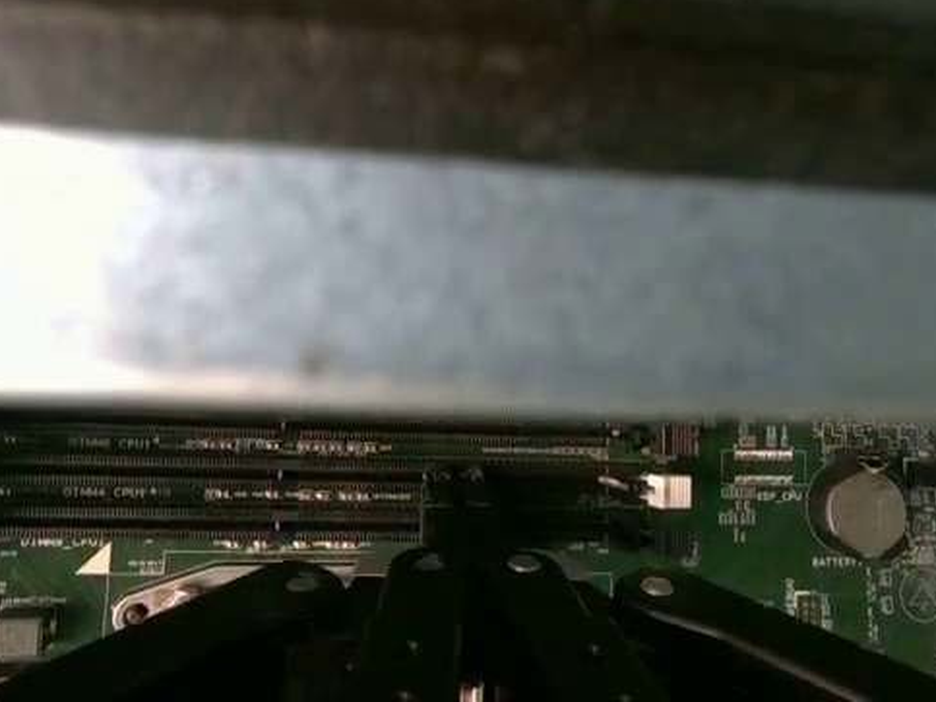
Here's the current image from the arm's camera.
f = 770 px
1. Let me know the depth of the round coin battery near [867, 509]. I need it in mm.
176
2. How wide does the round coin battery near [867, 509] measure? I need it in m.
0.02
